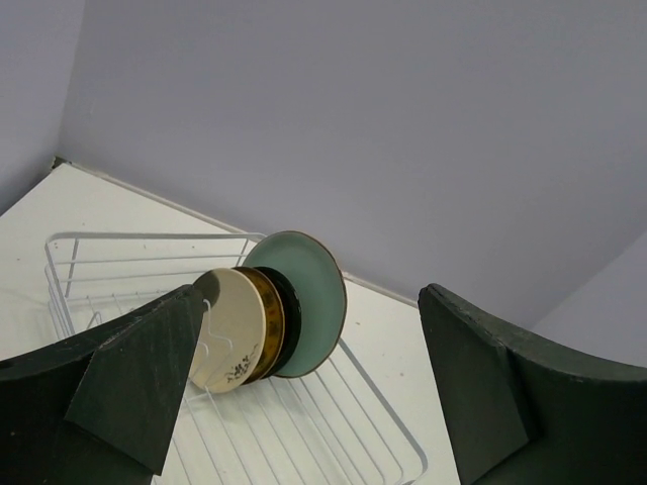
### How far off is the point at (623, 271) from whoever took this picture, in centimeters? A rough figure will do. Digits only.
92

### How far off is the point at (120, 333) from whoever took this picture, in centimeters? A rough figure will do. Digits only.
9

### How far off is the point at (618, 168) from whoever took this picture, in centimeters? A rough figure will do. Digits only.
80

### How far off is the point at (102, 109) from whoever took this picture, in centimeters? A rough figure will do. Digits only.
67

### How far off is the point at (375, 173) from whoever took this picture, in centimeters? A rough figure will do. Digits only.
78

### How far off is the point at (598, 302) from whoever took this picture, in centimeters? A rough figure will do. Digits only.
94

